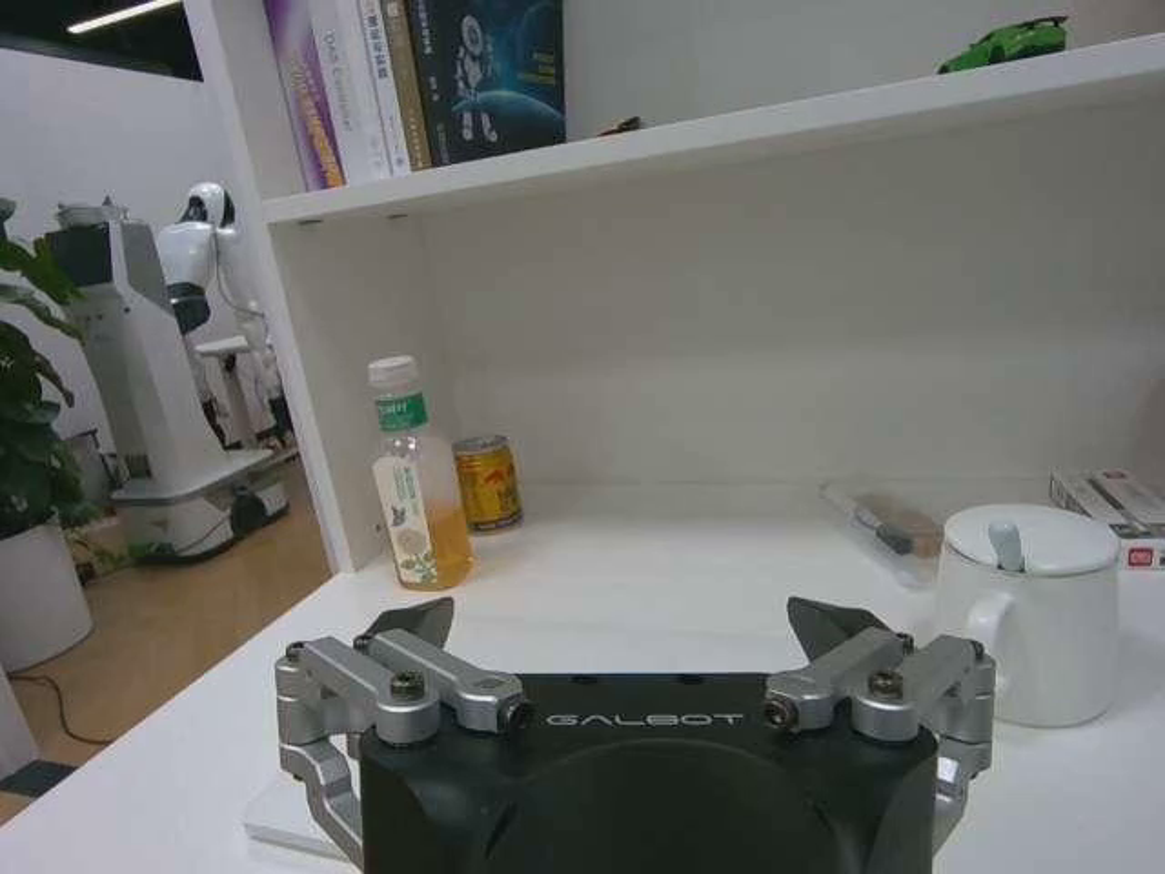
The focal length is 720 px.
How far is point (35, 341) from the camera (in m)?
3.393
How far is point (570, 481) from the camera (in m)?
0.847
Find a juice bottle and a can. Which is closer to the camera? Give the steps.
Juice bottle: at (415, 477), depth ≈ 59.6 cm
Can: at (486, 481), depth ≈ 71.5 cm
Compare the depths: 59.6 < 71.5
Closer: juice bottle
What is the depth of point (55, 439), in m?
2.125
